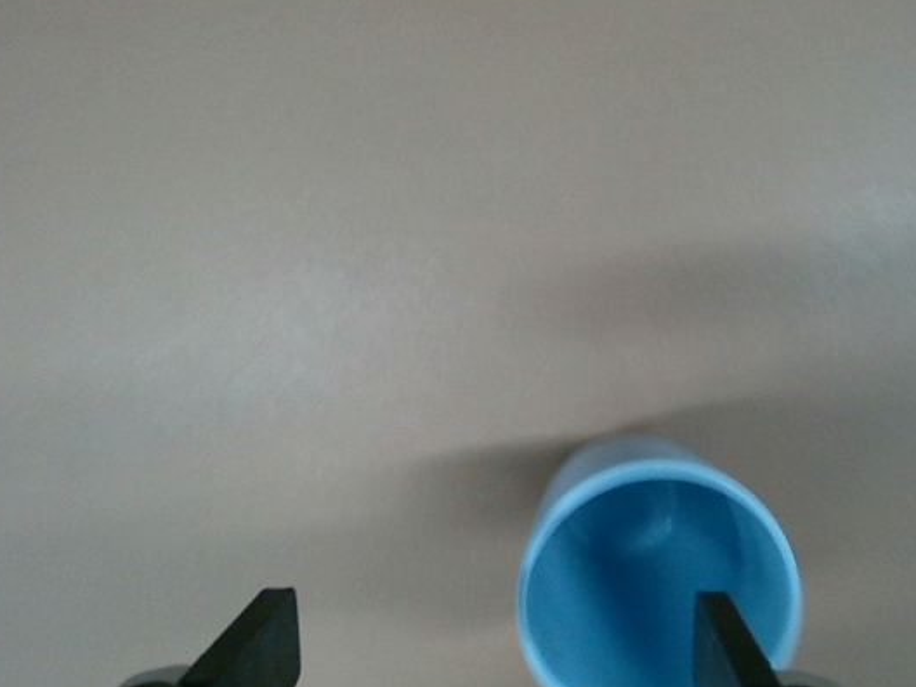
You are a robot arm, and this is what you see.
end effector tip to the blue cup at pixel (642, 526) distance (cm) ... 12.1
